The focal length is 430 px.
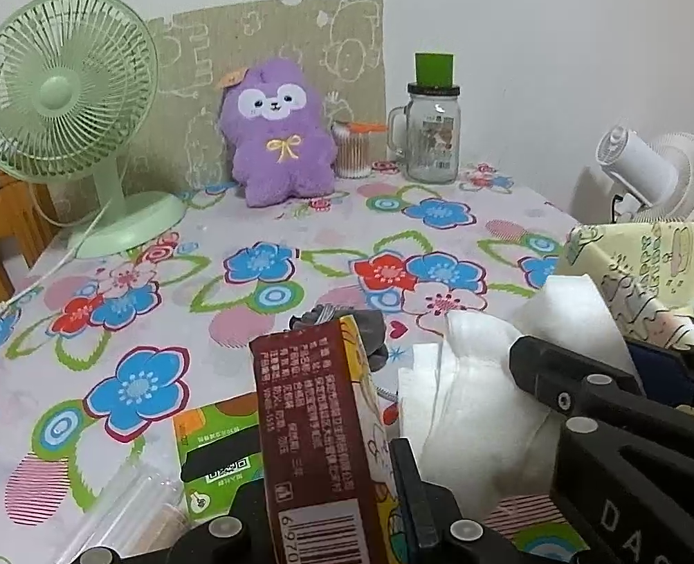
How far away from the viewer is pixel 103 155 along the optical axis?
403mm

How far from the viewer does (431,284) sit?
36.1 cm

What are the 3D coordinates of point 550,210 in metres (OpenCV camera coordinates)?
(0.264, -0.100, 0.508)

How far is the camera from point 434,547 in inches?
2.54

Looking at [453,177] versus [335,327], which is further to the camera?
[453,177]

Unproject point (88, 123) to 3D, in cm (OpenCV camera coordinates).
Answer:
(-26.3, -17.3, 36.1)

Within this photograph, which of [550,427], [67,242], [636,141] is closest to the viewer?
[550,427]

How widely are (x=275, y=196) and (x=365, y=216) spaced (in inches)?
4.93

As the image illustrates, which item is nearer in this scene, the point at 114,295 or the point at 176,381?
the point at 176,381

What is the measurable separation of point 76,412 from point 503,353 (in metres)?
0.278

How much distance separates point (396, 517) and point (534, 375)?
0.253 feet

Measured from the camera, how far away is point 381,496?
6.6cm

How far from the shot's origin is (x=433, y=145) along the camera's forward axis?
0.557 meters

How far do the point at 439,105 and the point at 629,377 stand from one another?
0.514 meters

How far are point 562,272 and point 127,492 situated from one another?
0.939 ft

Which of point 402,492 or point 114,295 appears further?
point 114,295

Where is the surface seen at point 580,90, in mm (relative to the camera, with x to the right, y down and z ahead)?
(467, -403, 708)

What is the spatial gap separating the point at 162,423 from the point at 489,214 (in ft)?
1.373

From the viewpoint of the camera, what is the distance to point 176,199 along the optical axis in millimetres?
551

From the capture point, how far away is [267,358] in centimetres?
8.4

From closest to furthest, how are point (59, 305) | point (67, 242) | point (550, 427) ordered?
point (550, 427) < point (59, 305) < point (67, 242)

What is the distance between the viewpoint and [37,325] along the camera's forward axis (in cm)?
34.4

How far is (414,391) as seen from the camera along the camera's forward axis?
152 millimetres
